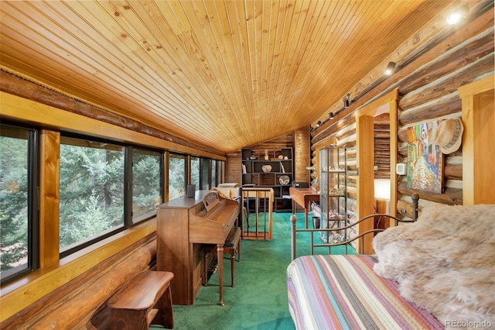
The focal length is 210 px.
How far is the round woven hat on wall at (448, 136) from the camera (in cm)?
172.3
